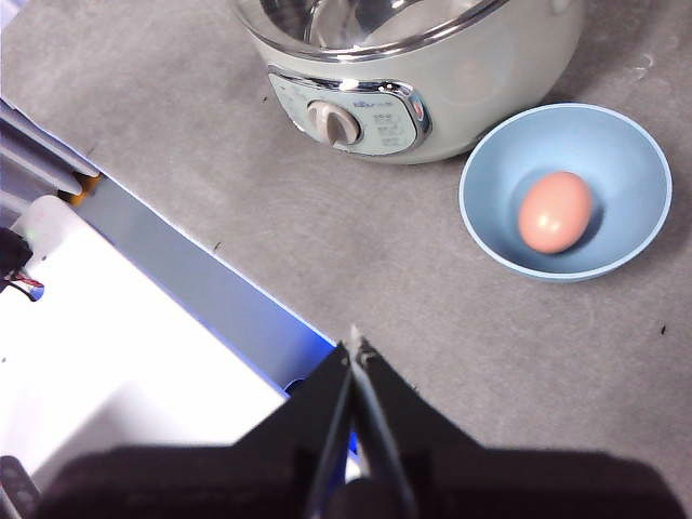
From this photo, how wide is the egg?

4.3 centimeters

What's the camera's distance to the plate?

33.3 centimeters

